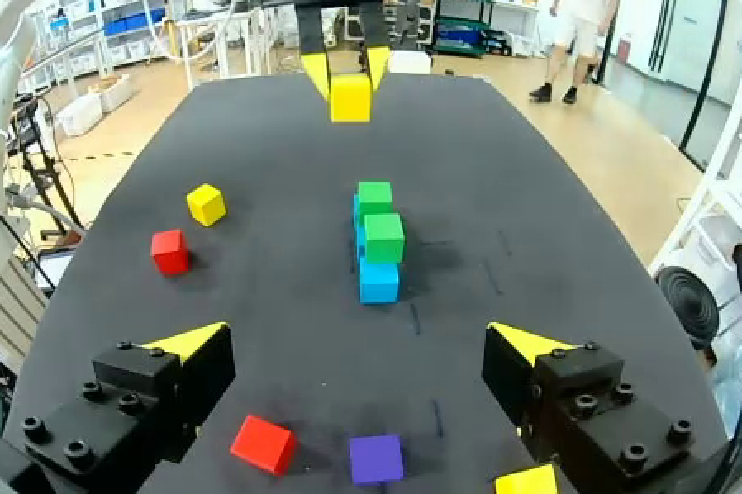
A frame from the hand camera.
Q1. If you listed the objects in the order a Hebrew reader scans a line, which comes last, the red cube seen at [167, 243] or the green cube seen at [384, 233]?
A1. the red cube

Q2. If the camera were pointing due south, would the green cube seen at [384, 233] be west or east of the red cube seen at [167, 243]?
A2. west

